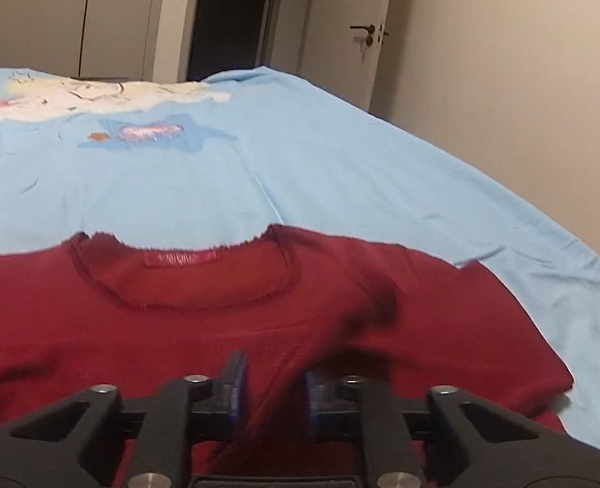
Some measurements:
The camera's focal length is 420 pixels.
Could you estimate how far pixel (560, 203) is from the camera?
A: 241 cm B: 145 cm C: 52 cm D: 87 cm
B

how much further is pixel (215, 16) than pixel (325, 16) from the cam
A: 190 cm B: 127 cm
B

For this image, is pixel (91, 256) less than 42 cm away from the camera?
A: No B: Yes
B

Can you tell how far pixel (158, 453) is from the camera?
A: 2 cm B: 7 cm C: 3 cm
B

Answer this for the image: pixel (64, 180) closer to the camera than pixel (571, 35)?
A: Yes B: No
A

